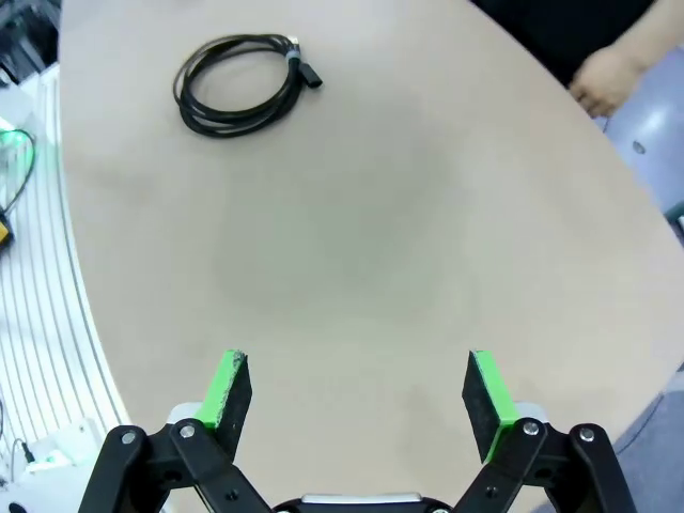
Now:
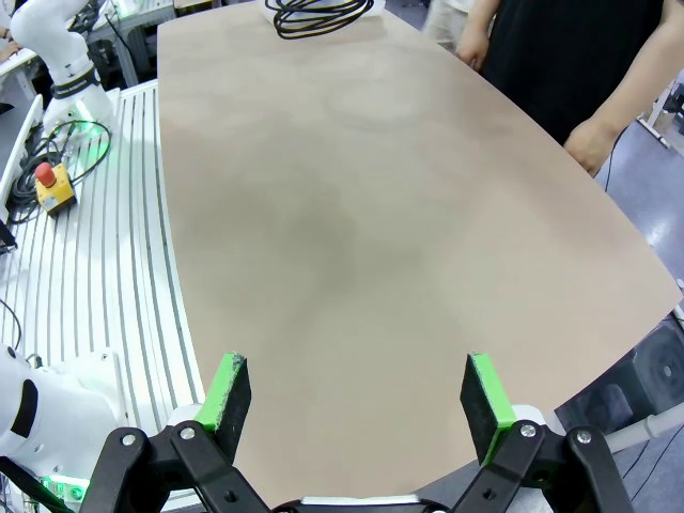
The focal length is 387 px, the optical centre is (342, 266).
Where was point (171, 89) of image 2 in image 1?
[71, 90]
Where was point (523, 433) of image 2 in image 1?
on the gripper
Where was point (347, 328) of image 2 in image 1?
[314, 444]
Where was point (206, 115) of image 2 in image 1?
[110, 127]
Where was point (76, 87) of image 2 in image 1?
out of view
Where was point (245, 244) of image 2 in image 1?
[177, 336]
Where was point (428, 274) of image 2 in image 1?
[408, 355]
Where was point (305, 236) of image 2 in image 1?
[246, 317]
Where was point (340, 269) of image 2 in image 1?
[296, 364]
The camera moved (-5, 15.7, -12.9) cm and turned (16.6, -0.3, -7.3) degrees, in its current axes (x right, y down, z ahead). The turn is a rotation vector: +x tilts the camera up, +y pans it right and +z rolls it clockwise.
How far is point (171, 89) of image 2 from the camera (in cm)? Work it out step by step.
Match in image 1: (71, 90)
Lens distortion: too large to triangulate
Depth: about 62.6 cm
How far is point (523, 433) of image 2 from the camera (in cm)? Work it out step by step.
Match in image 1: it moves with the camera, so can't triangulate
Depth: about 9.1 cm
